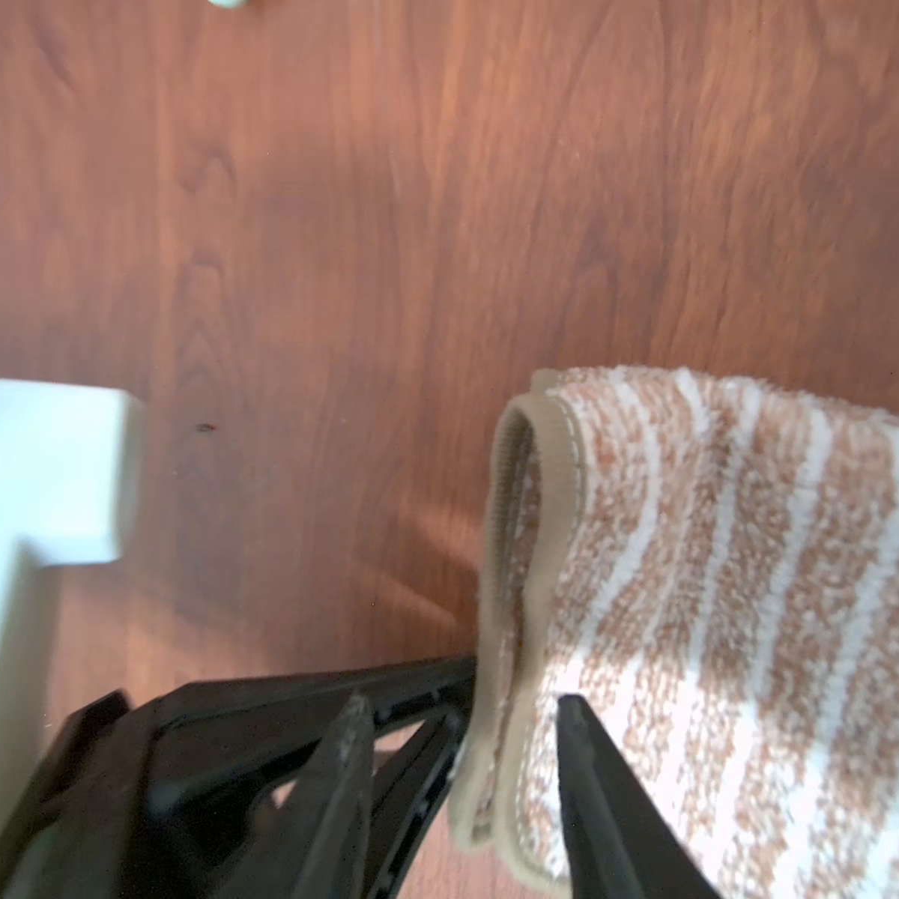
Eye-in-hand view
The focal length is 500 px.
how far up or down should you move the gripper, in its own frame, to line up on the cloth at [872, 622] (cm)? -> up 1.4
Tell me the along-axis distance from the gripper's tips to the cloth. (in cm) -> 1.3
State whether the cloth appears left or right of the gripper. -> right
